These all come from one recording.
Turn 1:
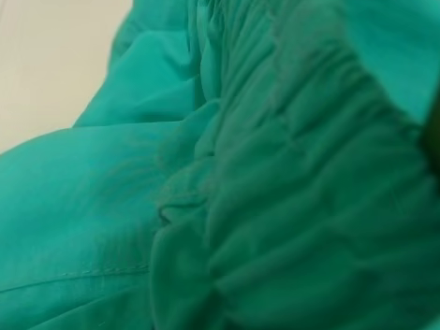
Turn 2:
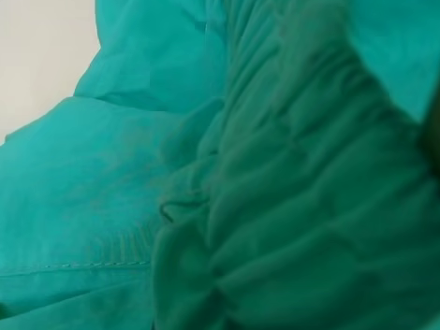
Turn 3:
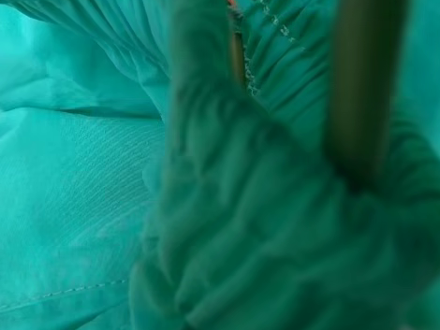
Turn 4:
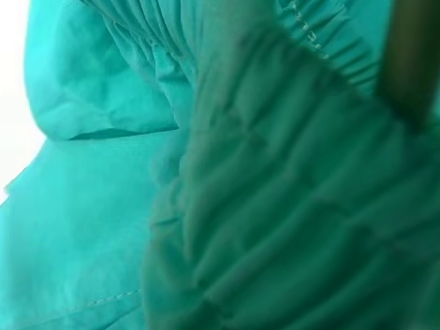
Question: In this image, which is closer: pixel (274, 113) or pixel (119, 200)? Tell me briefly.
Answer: Pixel (274, 113) is closer.

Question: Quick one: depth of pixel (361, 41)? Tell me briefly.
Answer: About 106mm.

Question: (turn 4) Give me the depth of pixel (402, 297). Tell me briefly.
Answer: About 71mm.

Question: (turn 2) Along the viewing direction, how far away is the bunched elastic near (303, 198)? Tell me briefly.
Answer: Somewhere near 88mm.

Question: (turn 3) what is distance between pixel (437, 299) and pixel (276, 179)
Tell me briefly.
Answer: Around 57mm, point to point.

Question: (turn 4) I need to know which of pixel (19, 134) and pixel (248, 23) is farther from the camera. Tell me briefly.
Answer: Probably pixel (19, 134).

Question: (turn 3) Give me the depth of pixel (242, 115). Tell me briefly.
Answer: The depth is 92mm.

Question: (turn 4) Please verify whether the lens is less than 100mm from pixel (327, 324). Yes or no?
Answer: Yes.

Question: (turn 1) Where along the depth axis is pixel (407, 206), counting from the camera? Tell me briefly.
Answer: It's roughly 79mm from the lens.

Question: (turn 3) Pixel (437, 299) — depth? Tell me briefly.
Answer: 105mm, roughly.

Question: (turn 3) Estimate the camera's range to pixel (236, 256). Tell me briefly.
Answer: 94mm from the camera.

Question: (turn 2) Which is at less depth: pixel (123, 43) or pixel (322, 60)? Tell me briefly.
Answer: Pixel (322, 60) is nearer the lens.

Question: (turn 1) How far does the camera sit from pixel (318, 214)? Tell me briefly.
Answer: About 83mm from the camera.

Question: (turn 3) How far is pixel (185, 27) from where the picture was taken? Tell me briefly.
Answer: Depth: 89mm.

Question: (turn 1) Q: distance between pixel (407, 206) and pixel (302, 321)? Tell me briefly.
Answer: My estimate is 33mm.

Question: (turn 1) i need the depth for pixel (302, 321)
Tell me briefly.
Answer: It's roughly 81mm from the lens.

